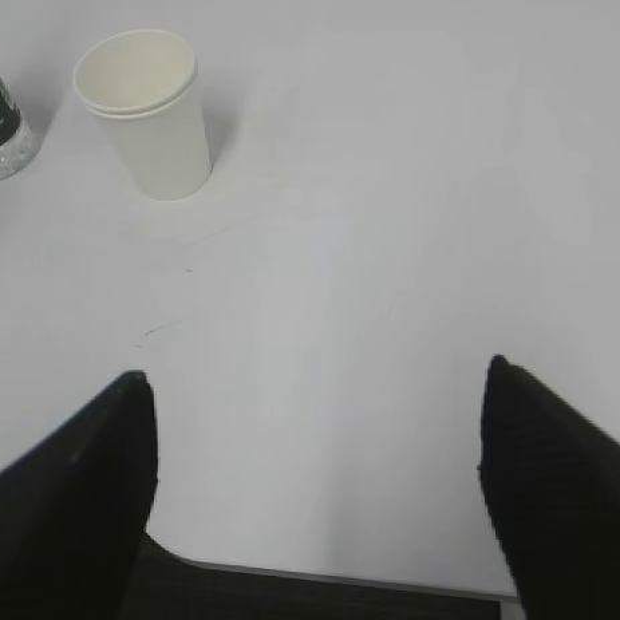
Q: If the arm jogs its gripper a bit to the left in the camera image, does that move it away from or toward the cup?
a) away from
b) toward
A: b
Q: Should a rope on the cup be pulled leftwards to centre it in the frame?
a) yes
b) no
A: b
